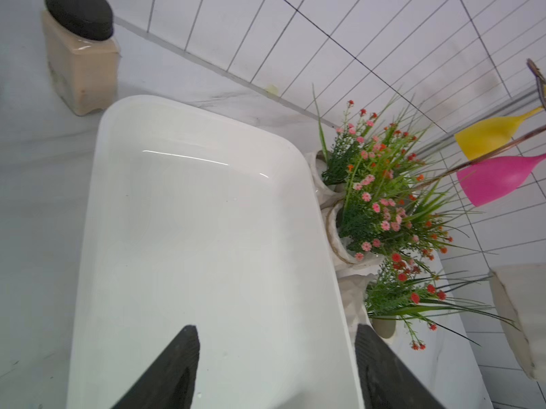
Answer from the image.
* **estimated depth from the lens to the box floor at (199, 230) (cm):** 27.2
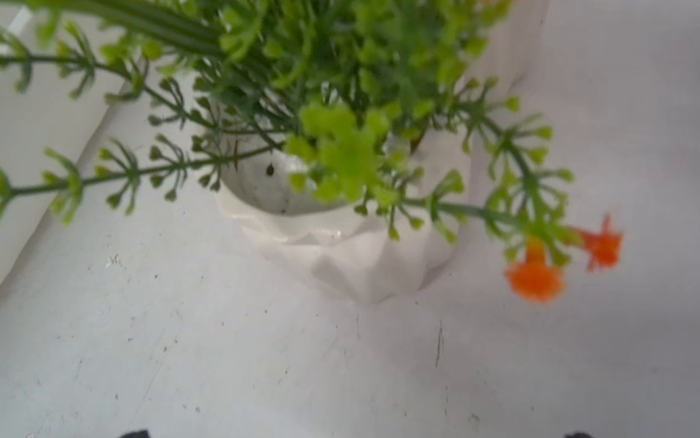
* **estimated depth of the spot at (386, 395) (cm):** 16.4
